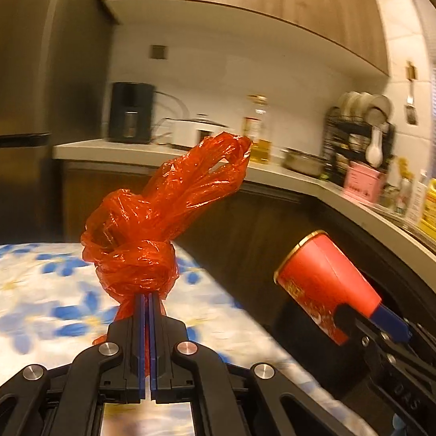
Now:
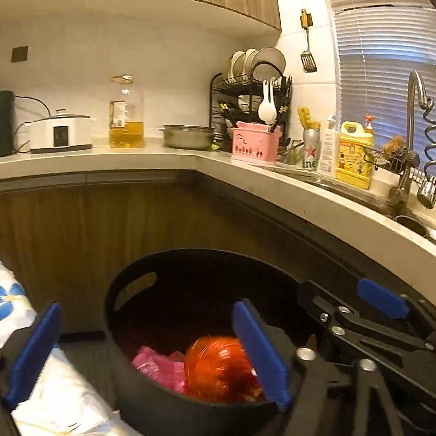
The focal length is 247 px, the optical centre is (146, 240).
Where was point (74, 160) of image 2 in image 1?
hidden
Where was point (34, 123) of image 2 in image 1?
[177, 121]
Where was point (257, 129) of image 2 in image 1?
[368, 173]
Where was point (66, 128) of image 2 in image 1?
[209, 133]
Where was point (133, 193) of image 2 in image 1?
[265, 205]
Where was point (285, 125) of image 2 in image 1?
[386, 171]
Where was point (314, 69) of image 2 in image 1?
[415, 122]
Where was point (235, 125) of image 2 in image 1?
[348, 163]
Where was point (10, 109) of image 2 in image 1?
[152, 102]
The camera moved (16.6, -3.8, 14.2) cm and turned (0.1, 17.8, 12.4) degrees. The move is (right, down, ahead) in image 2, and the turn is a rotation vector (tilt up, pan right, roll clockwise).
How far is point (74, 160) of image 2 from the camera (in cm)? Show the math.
Match in image 1: hidden, so can't triangulate
Depth: about 66.7 cm
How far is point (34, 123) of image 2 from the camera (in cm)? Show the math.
Match in image 1: (177, 121)
Lens distortion: too large to triangulate
Depth: about 82.8 cm
